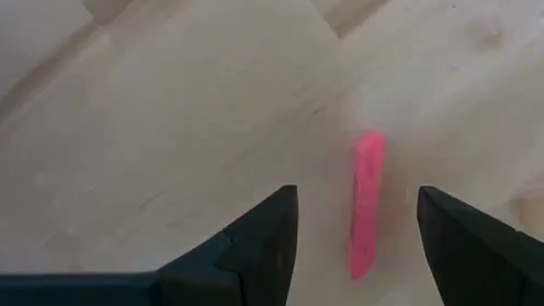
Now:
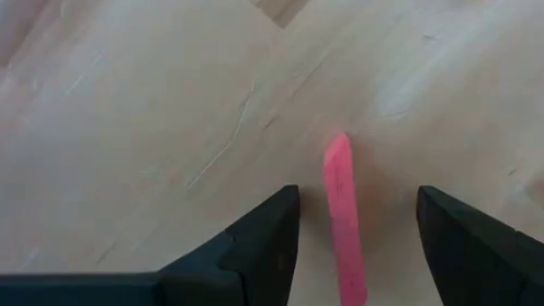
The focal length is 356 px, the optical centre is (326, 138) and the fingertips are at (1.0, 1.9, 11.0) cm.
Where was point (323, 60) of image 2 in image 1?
[366, 71]
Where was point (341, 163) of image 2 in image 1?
[375, 152]
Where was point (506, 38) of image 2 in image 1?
[513, 80]
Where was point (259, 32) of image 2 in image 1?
[321, 38]
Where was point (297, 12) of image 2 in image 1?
[355, 27]
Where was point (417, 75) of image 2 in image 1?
[440, 95]
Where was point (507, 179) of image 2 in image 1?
[493, 191]
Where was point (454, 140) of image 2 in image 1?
[458, 153]
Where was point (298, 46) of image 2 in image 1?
[351, 56]
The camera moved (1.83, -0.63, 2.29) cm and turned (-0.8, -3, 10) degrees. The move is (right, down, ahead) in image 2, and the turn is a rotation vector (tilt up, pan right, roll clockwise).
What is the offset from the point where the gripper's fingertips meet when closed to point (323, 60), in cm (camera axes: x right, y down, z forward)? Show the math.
In image 1: (366, 71)
Lens distortion: small
With the camera's turn undone = (366, 71) rotated by (0.8, 3, -10) degrees = (372, 58)
Parallax in x = 372 − 323 = 49 px
Pixels from centre = 372 − 326 = 46 px
Depth = (focal length × move right − pixels from centre × move ahead) ÷ parallax = (356 × 1.83 − 46 × 2.29) ÷ 49 = (651.48 − 105.34) ÷ 49 = 546.14 ÷ 49 = 11.1 cm
Right of the camera = (x − centre x) × depth ÷ focal length = (323 − 326) × 11.1 ÷ 356 = -0.1 cm
Down from the camera = (y − centre y) × depth ÷ focal length = (60 − 138) × 11.1 ÷ 356 = -2.4 cm
From the fingertips = (right, down, depth) − fingertips = (-0.1, -2.4, 11.1) − (1.0, 1.9, 11.0) = (-1.1, -4.3, 0.1) cm
Between the fingers? no
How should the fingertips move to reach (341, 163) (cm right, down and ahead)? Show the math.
In image 1: (375, 152)
Lens distortion: small
With the camera's turn undone = (375, 152) rotated by (0.8, 3, -10) degrees = (395, 137)
Parallax in x = 395 − 341 = 54 px
Pixels from centre = 395 − 326 = 69 px
Depth = (focal length × move right − pixels from centre × move ahead) ÷ parallax = (356 × 1.83 − 69 × 2.29) ÷ 54 = (651.48 − 158.01) ÷ 54 = 493.47 ÷ 54 = 9.1 cm
Right of the camera = (x − centre x) × depth ÷ focal length = (341 − 326) × 9.1 ÷ 356 = 0.4 cm
Down from the camera = (y − centre y) × depth ÷ focal length = (163 − 138) × 9.1 ÷ 356 = 0.6 cm
From the fingertips = (right, down, depth) − fingertips = (0.4, 0.6, 9.1) − (1.0, 1.9, 11.0) = (-0.6, -1.3, -1.9) cm
Between the fingers? no
